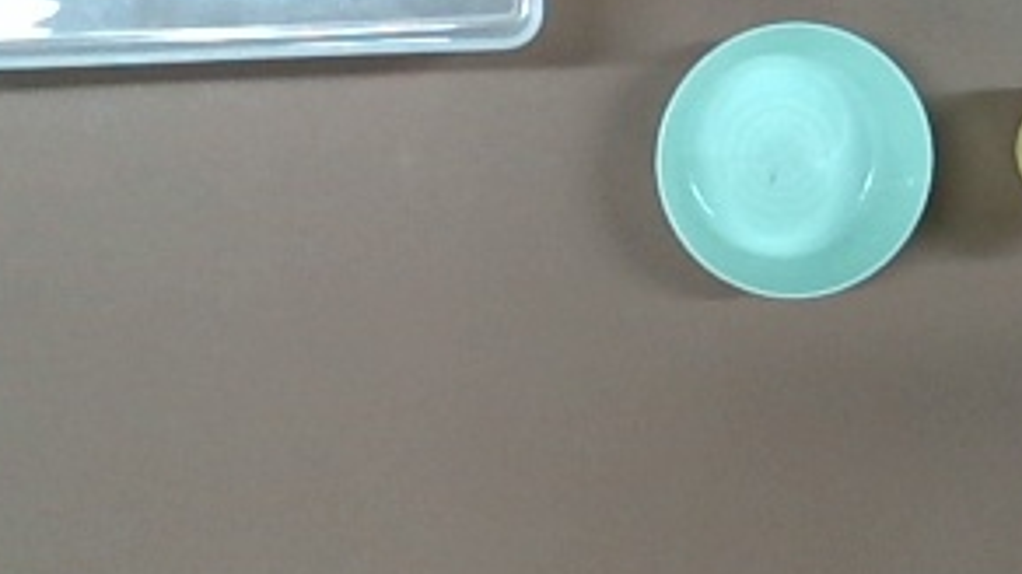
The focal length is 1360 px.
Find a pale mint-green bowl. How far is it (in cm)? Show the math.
Position in the image: (792, 141)
Opposite edges: (696, 258), (892, 63)
Size in the image = sqrt((892 - 696)**2 + (258 - 63)**2) = 276 px
True size ~ 12.4 cm
Depth = focal length * true size / size in the image = 1360 * 12.4 / 276 = 61.1 cm
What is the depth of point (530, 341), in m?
0.640
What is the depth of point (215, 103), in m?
0.634
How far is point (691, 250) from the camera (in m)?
0.613
